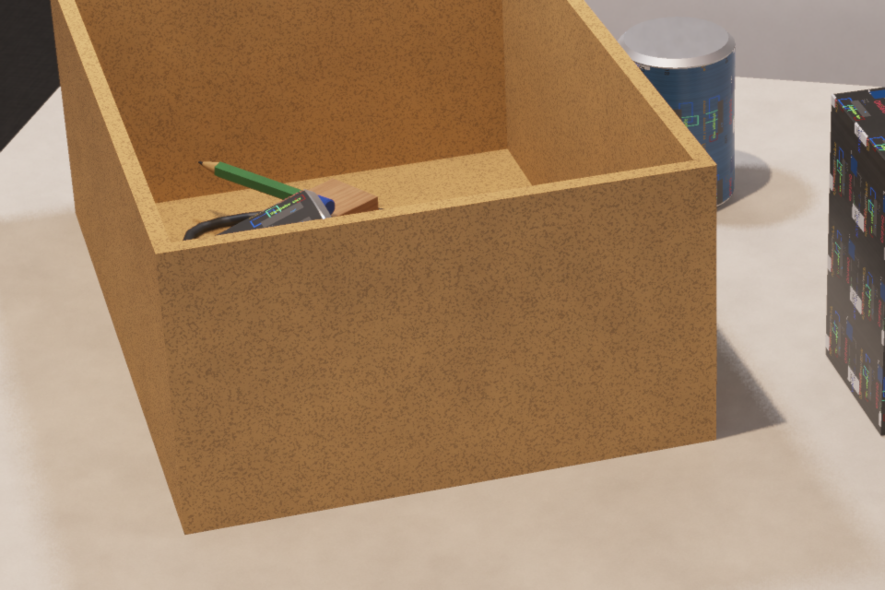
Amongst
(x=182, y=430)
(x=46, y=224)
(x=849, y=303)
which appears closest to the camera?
(x=182, y=430)

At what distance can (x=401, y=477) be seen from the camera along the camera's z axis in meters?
1.564

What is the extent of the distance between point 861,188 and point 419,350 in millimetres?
259

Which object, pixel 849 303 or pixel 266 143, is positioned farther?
pixel 266 143

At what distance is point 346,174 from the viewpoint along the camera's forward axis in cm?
191.3

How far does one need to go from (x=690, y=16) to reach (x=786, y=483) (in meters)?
0.654

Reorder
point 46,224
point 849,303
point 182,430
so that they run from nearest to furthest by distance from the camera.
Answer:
1. point 182,430
2. point 849,303
3. point 46,224

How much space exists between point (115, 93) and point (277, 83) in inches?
4.13

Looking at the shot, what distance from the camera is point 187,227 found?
1.856 metres

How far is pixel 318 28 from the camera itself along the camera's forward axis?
186.1 centimetres

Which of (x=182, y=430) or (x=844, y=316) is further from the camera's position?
(x=844, y=316)

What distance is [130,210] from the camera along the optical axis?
1549 millimetres

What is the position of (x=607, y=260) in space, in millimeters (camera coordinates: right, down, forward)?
(87, -18, 1535)

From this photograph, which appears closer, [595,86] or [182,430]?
[182,430]

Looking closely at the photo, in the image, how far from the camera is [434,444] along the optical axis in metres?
1.560

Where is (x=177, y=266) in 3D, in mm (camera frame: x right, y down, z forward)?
(-135, -14, 1471)

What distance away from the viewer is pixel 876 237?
1.561 metres

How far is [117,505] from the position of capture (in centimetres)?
157.4

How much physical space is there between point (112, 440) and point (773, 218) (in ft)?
1.522

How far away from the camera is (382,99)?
6.219 ft

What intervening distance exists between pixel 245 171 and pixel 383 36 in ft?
0.452

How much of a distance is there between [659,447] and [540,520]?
9.5 centimetres

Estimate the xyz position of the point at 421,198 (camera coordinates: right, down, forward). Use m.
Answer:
(-0.013, -0.062, 1.877)
